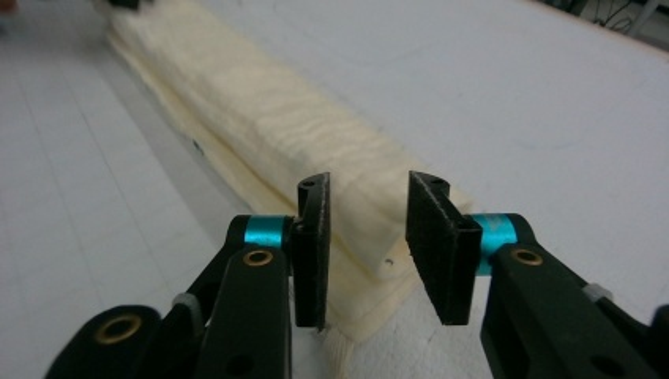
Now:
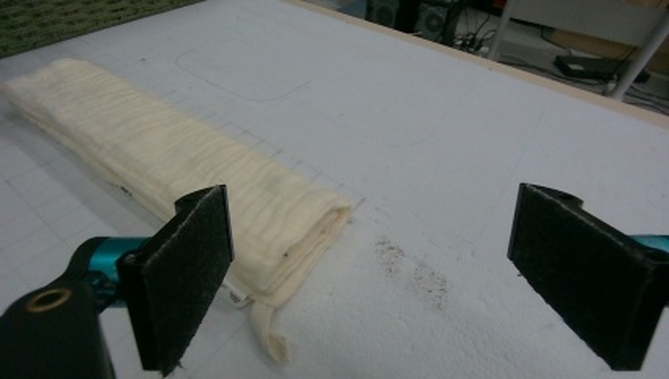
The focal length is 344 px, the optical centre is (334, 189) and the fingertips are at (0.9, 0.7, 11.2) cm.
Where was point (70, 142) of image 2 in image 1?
[151, 79]
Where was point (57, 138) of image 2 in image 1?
[139, 73]
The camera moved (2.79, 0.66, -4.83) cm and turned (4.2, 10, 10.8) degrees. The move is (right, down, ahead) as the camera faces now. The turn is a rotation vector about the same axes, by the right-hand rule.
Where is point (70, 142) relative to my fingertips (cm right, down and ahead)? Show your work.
Same point in image 1: (151, 79)
Lens distortion: small, but the point shifts too little to triangulate reliably
Depth ≈ 24.5 cm
Right of the camera ≈ -19.0 cm
Down from the camera ≈ -3.3 cm
Offset = (right, down, depth) - fingertips = (-19.0, -3.3, 24.5) - (0.9, 0.7, 11.2) = (-19.9, -4.0, 13.3) cm
Is that point where the fingertips would close? no
